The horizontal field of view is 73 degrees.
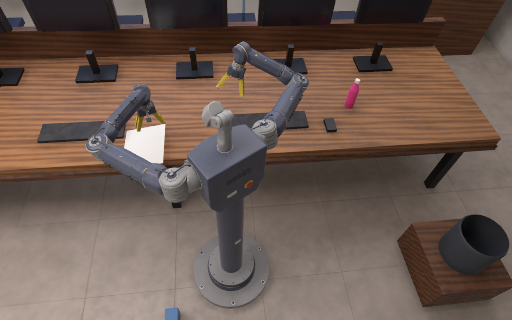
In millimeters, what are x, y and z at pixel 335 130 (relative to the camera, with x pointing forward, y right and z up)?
(2326, 536, 199)

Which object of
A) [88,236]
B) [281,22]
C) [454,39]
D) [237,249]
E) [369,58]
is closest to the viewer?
[237,249]

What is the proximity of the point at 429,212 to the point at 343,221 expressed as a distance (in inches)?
29.34

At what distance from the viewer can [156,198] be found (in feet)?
9.307

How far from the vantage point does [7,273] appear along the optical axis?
2417 mm

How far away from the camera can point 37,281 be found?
2393 millimetres

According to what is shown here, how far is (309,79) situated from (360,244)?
1.336 metres

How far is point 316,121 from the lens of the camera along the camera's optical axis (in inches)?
94.32

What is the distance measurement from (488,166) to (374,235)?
1418mm

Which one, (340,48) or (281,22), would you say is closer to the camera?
(281,22)

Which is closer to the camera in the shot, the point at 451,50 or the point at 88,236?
the point at 88,236

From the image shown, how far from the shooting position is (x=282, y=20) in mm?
2383

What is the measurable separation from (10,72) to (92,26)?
31.87 inches

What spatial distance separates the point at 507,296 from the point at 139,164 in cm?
268.9

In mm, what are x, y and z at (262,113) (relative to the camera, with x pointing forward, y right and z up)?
(2389, 45, 322)

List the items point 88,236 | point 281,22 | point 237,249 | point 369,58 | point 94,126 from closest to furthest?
point 237,249 < point 94,126 < point 281,22 < point 88,236 < point 369,58

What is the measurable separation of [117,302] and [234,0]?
3.388 meters

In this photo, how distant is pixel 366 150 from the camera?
2.301 meters

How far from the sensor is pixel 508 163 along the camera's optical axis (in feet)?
10.610

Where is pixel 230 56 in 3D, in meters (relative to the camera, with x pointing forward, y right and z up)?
(2.802, -0.207, 0.840)

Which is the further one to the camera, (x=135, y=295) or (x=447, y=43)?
(x=447, y=43)

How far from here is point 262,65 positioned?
71.52 inches

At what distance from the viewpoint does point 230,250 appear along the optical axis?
204.8 cm
